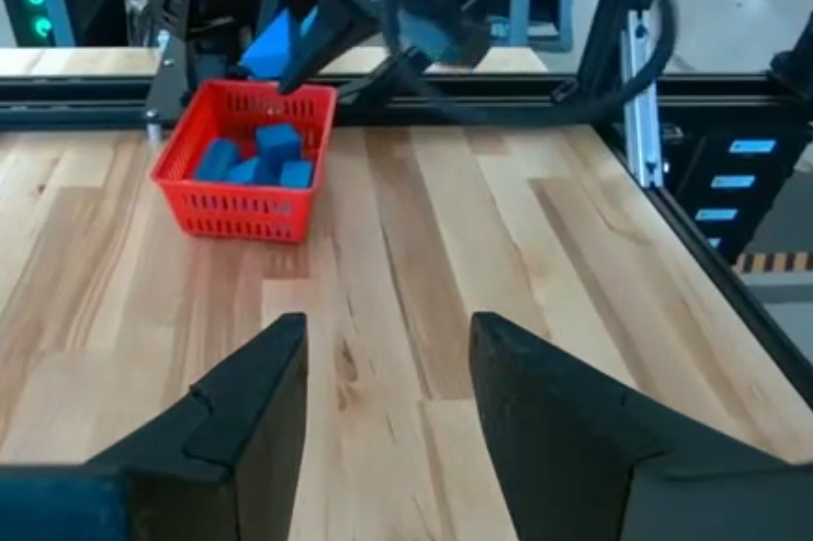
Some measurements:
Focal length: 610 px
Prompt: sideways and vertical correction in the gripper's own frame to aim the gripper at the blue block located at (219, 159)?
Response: 10.7 centimetres left; 4.8 centimetres down

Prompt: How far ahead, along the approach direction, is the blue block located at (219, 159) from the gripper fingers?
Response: 36.9 centimetres

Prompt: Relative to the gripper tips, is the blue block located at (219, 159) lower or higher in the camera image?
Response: higher

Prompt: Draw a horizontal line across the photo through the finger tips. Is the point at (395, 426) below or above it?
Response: below

